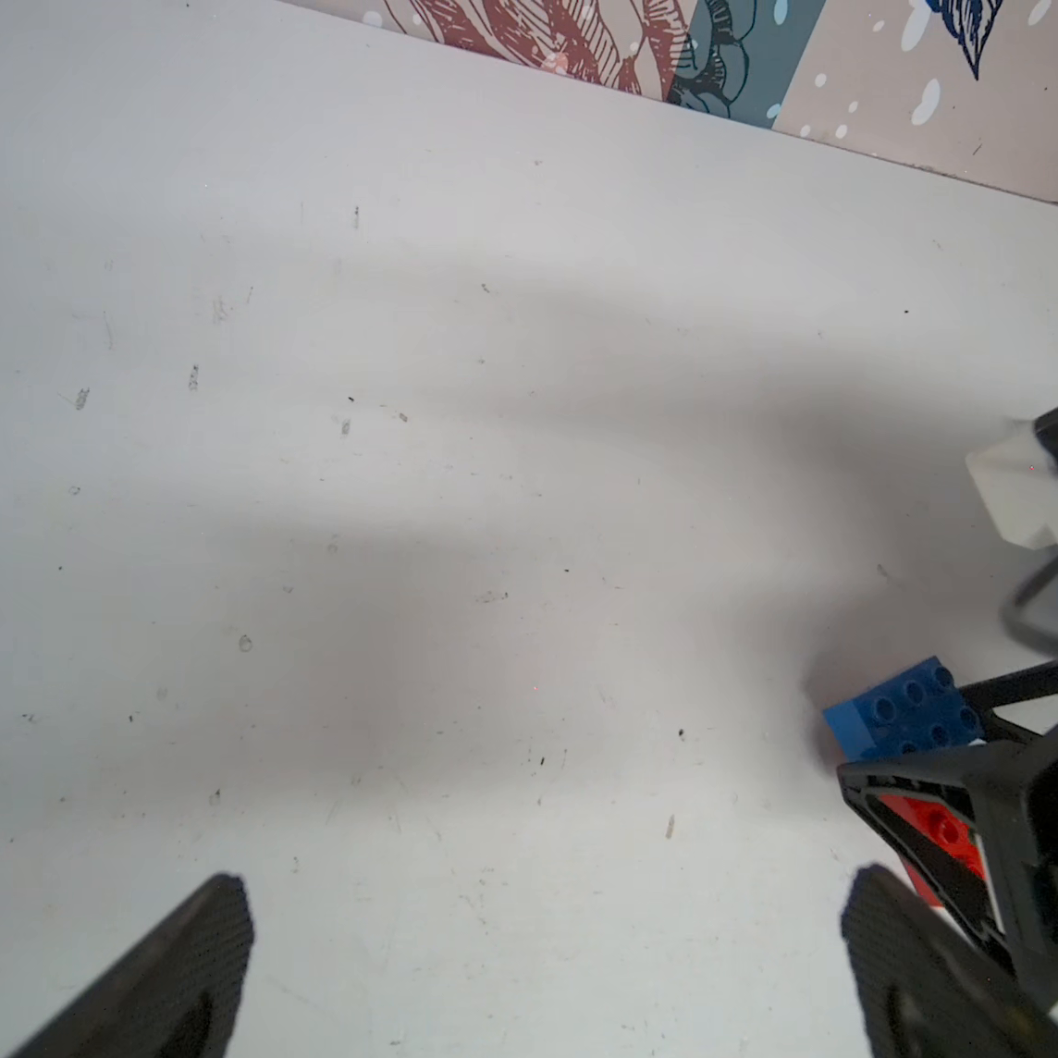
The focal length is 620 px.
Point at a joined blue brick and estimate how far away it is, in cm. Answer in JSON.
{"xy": [912, 714], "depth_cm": 24.0}
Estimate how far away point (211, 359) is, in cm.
26.5
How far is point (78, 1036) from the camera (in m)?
0.07
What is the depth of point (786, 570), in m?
0.30
